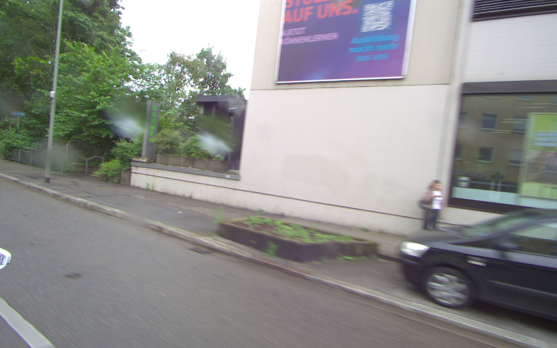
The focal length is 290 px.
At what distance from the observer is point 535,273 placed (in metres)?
3.44

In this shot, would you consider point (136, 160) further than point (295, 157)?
Yes

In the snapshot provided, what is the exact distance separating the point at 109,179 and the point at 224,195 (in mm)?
7202

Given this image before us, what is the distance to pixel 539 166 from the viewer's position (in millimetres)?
6733

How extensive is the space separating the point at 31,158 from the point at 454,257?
75.5ft

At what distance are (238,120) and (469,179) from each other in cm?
793

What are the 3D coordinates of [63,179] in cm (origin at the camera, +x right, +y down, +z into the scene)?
(-1005, -12, 1329)

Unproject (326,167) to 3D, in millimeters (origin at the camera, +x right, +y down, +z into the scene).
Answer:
(1447, -436, 8883)

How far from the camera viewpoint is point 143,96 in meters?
18.1

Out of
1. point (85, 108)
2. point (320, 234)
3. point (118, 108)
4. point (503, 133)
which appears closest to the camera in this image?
point (320, 234)

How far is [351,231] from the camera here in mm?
8138

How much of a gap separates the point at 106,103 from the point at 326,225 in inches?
572

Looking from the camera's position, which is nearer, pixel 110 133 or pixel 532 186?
pixel 532 186

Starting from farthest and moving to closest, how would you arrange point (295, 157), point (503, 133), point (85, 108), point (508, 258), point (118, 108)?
1. point (118, 108)
2. point (85, 108)
3. point (503, 133)
4. point (295, 157)
5. point (508, 258)

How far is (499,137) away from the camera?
465 inches

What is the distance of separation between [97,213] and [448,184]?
30.6ft

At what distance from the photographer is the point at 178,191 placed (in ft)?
38.5

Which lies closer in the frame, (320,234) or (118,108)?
(320,234)

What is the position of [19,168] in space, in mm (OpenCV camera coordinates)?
(-14812, -726, 16269)

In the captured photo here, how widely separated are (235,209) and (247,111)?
3402 millimetres

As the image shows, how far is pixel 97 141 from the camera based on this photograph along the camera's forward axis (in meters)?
16.8

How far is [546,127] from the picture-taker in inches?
264

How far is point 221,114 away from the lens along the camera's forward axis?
13.8 m
